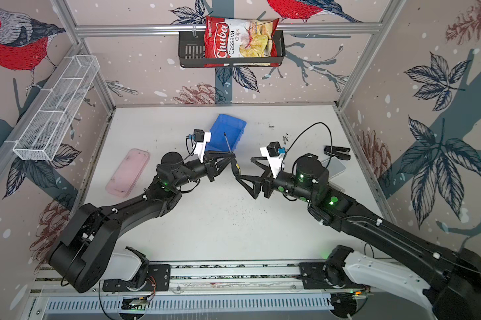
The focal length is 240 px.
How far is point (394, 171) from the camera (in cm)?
90.9
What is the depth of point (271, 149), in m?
0.618
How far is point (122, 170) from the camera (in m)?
0.979
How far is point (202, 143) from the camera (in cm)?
69.2
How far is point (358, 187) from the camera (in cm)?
94.9
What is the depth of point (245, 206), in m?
0.897
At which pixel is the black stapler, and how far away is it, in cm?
(339, 152), 102.1 cm
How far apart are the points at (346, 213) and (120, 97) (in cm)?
109.9
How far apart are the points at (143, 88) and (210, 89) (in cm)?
33.8
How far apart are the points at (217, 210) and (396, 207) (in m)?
0.677
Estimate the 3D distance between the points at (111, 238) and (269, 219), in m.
0.592
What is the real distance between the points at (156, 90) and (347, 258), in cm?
101.6
